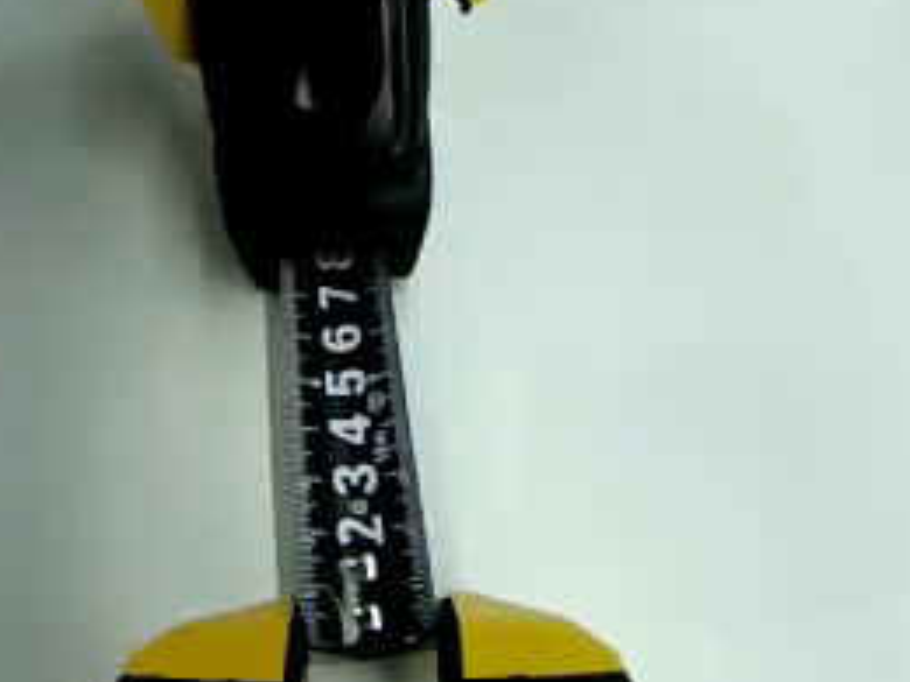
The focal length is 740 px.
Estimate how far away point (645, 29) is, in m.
0.232
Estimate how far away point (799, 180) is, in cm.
19.2
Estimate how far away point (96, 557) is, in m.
0.132
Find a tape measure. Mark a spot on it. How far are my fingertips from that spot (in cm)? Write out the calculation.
Where the fingertips would meet: at (403, 594), depth ≈ 12.5 cm
Tape measure: at (362, 582), depth ≈ 12.0 cm
Forward = object depth - fingertip depth = 12.0 - 12.5 = -0.5 cm
Right of the fingertips ≈ -0.7 cm
Down from the fingertips ≈ -0.5 cm
Straight-line distance = sqrt(forward^2 + right^2 + down^2) = sqrt((-0.5)^2 + (-0.7)^2 + (-0.5)^2) = 1.0 cm
